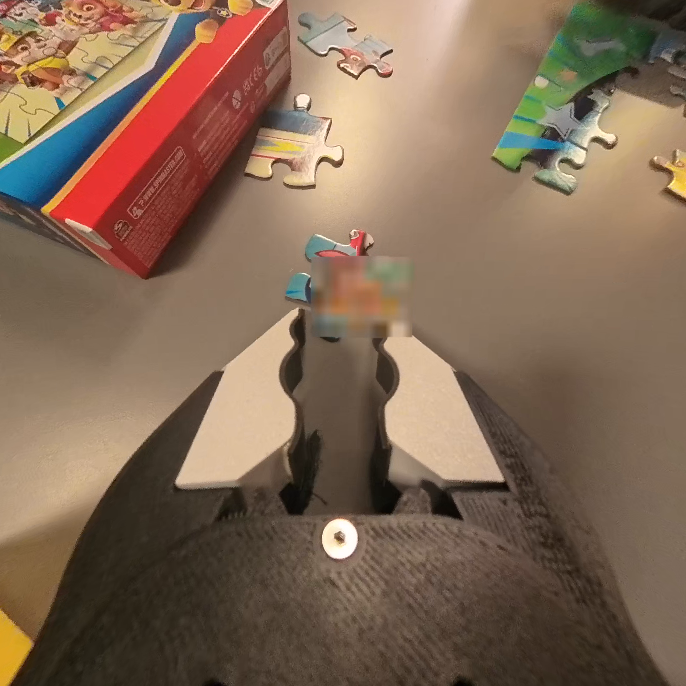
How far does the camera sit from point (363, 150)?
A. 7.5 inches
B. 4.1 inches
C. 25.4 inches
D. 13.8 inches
A.
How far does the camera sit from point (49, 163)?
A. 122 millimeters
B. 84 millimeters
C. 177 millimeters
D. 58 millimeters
A.
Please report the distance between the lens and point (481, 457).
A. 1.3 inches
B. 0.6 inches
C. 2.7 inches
C.
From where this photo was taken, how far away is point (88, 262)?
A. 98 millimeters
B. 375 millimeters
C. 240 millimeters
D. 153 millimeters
D.
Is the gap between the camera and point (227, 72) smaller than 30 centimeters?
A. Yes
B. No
A.
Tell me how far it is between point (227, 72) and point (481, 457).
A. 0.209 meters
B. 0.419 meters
A.
